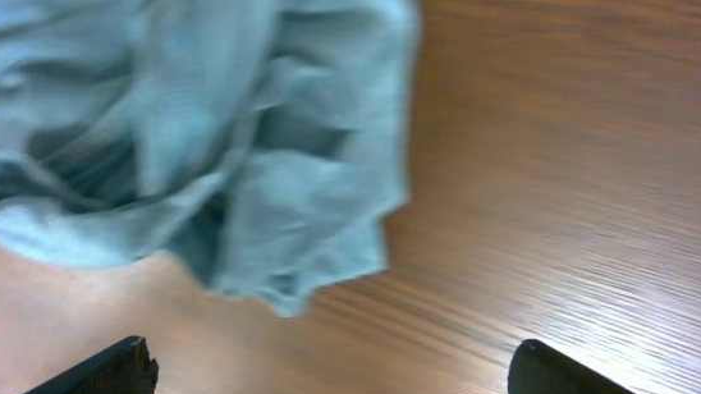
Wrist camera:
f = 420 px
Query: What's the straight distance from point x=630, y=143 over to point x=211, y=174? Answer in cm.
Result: 17.2
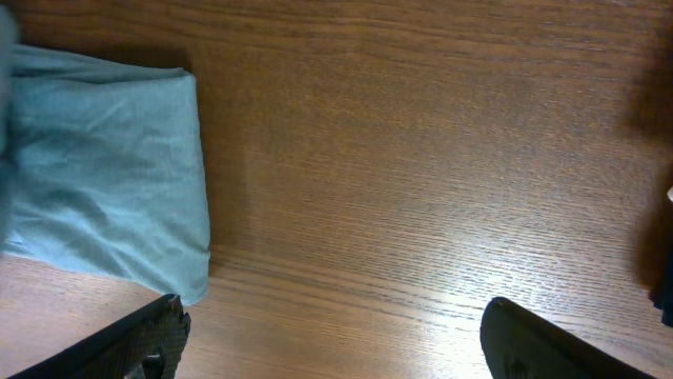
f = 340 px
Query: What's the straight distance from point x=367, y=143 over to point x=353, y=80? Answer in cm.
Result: 3.6
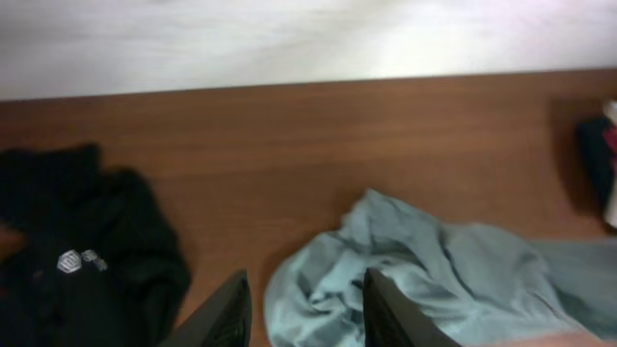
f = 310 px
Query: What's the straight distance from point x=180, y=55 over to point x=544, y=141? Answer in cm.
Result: 60.5
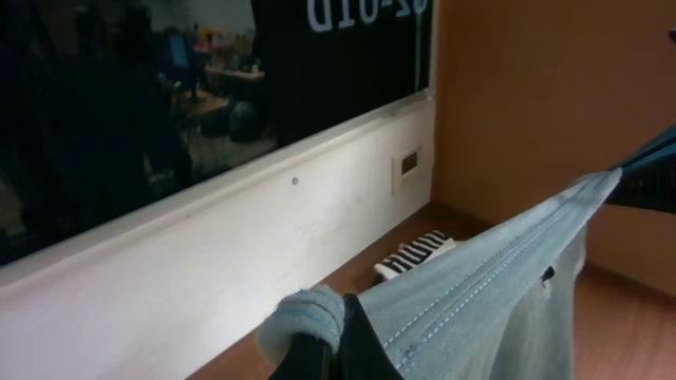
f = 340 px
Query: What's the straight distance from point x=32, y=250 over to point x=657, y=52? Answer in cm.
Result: 116.5
